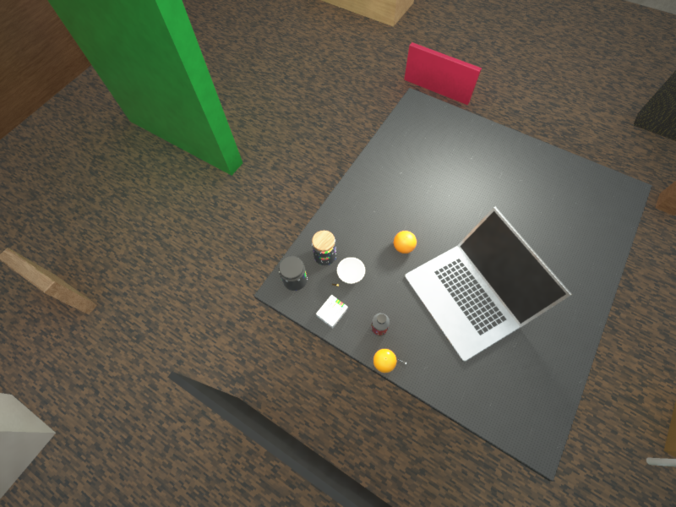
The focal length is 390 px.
Report the depth value at the spot at pixel (412, 242). Spell it out.
Answer:
One hundred thirty-eight centimetres
Report the depth value at the jar at (292, 273). Spell it out.
Answer:
One hundred twenty-eight centimetres
Depth reading at the box at (332, 311)? Spell it out.
Answer:
One hundred thirty-one centimetres
distance camera the spot at pixel (504, 254)
Spell it out.
Answer:
One hundred twenty-eight centimetres
What's the distance from my viewpoint to the bottle at (379, 324)? Spell it out.
Answer:
One hundred twenty-two centimetres
Work out how far the spot at pixel (492, 244) is from the bottle at (379, 324). Spell it out.
Answer:
Forty-seven centimetres
What depth does the camera see the spot at pixel (264, 293) at? Spell it out.
Answer:
One hundred thirty-eight centimetres
How far away from the viewer does the spot at pixel (492, 244) sit? Spell it out.
Answer:
One hundred thirty-one centimetres
